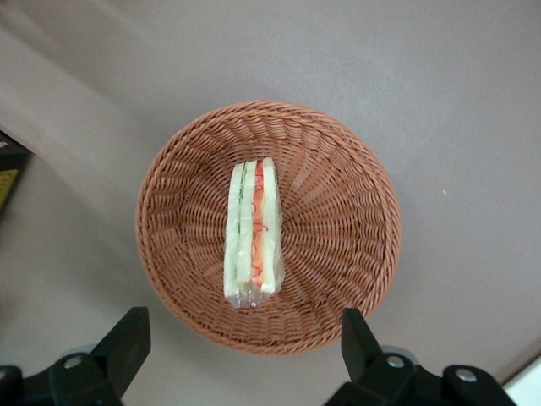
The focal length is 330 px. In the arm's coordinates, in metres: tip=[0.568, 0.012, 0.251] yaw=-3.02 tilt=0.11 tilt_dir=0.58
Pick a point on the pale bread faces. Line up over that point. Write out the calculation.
Pale bread faces: at (251, 232)
Where the gripper would land: (276, 225)
Error right in the image ≈ -0.024 m
Error up in the image ≈ -0.005 m
Image right, in the arm's axes = (cos(yaw), sin(yaw)) = (cos(-3.02), sin(-3.02)) = (-0.993, -0.121)
Image up, in the arm's axes = (-sin(yaw), cos(yaw)) = (0.121, -0.993)
Move = error right × image right + error up × image up = -0.024 × (-0.993, -0.121) + (-0.005) × (0.121, -0.993) = (0.023, 0.008) m
Target = tip + move = (0.568, 0.012) + (0.023, 0.008) = (0.591, 0.020) m
Distance to move = √(0.023² + 0.008²) = 0.024 m
Lined up before the move (within 0.02 m)? 0.024 ≥ 0.02, so no
